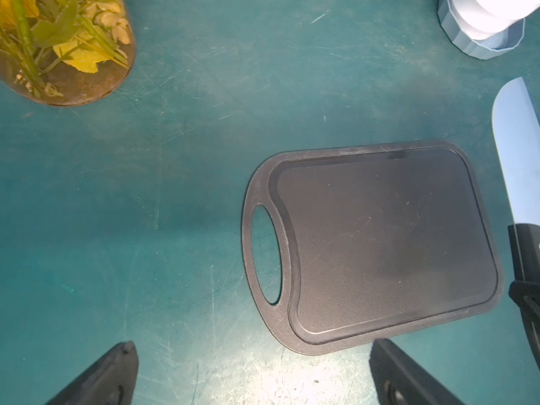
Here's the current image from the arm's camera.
Question: Determine whether the black cutting board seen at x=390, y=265 is within 140mm of the end-effector fingertips. (Y/N)
Answer: N

Question: Give the sideways, vertical and forward/back distances from the fingertips to the knife.
Answer: right: 241mm, up: 19mm and forward: 145mm

